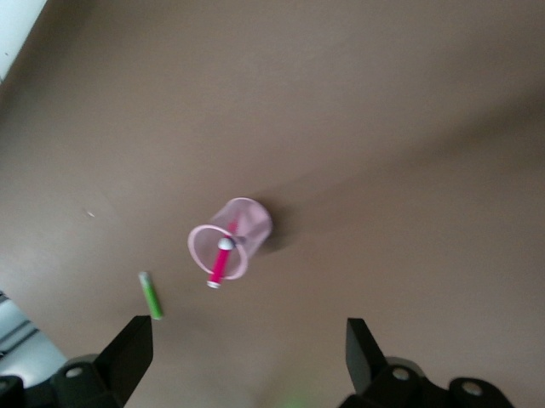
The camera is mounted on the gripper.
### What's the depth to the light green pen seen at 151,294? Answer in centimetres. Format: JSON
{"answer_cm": 73.0}

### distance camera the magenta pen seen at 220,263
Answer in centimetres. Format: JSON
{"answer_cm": 46.6}

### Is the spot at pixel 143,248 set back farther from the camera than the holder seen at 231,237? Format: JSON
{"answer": true}

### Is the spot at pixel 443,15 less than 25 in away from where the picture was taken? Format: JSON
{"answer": true}

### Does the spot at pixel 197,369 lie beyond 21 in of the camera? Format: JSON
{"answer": true}

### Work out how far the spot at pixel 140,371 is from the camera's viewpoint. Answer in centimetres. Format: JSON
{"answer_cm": 13.7}

